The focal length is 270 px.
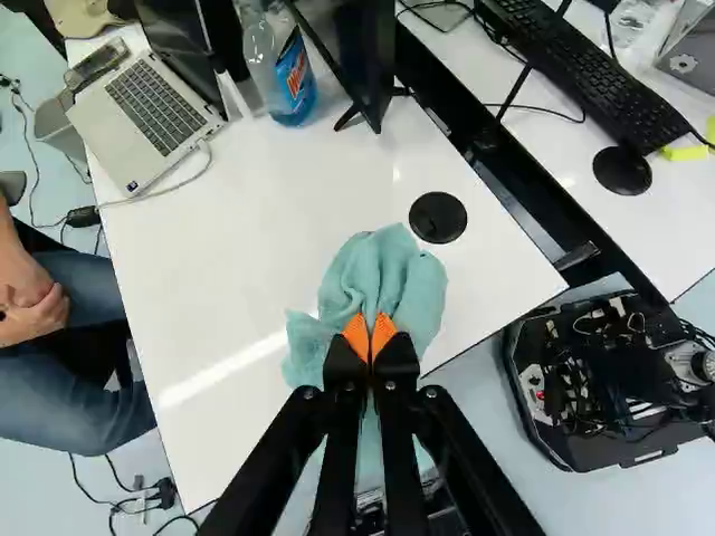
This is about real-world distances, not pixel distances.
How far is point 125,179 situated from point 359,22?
48.0 cm

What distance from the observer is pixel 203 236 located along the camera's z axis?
0.446 m

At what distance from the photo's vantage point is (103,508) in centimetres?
103.7

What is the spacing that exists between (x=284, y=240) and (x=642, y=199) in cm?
56.2

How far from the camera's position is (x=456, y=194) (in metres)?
0.431

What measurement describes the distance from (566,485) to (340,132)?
136.3 cm

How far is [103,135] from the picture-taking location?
1.668 ft

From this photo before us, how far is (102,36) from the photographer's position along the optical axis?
0.612m

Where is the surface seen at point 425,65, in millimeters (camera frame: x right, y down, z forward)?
(108, -408, 507)

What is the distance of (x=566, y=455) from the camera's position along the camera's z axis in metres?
0.862

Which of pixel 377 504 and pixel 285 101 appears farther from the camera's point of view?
pixel 377 504

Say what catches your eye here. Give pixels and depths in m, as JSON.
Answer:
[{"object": "towel", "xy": [387, 269], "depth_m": 0.212}]

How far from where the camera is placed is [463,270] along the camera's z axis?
0.397m

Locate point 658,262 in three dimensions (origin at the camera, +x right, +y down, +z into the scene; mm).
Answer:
(417, -22, 374)

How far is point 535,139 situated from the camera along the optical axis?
1.447ft

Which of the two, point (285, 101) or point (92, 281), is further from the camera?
point (92, 281)

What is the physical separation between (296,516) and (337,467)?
1.262m

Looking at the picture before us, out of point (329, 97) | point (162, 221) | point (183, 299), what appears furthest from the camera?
point (329, 97)
